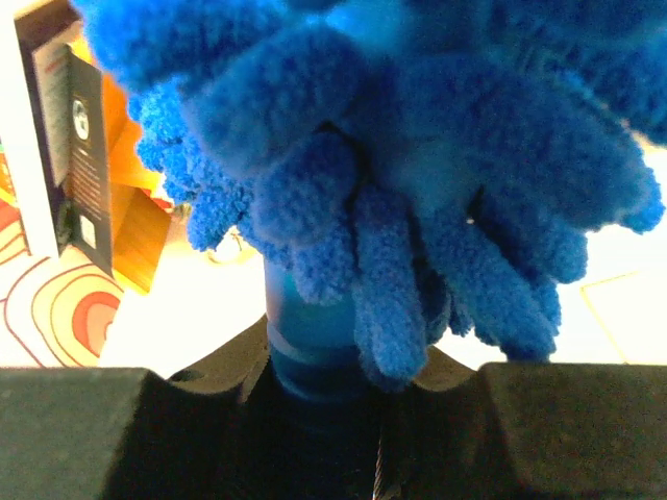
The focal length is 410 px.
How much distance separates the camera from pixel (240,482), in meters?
0.067 meters
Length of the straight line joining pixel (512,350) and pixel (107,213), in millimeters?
394 millimeters
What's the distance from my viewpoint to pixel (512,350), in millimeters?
63 millimeters
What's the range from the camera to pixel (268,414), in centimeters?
8.2 centimeters
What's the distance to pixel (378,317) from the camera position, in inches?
2.5 inches
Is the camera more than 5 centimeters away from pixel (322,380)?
yes
